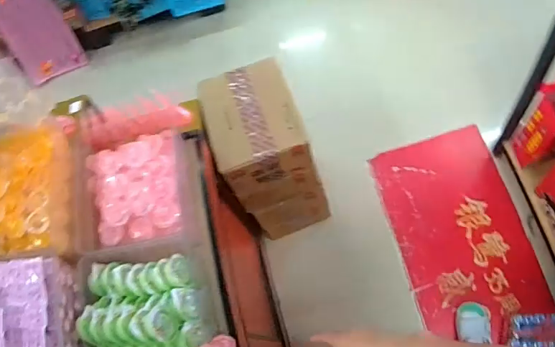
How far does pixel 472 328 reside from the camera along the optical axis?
1.317m

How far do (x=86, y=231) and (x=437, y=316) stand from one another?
1123 mm

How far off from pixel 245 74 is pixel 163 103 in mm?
328

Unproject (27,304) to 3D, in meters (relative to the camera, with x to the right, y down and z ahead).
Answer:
(-0.454, 0.262, 0.696)

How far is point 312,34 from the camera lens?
190.3cm

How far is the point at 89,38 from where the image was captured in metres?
2.031

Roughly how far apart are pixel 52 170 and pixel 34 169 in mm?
42

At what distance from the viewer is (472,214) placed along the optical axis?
152.4 centimetres

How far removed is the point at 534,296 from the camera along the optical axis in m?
1.400

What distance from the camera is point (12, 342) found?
0.660 m

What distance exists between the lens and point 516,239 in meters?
1.474

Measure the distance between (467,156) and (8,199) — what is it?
1555 mm

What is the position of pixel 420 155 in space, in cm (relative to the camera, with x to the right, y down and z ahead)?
(56.0, -6.1, 168.0)

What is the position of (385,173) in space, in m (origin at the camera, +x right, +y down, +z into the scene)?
(0.407, 0.007, 1.655)

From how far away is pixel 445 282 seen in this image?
144.6 cm

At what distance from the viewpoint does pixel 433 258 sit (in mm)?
1497
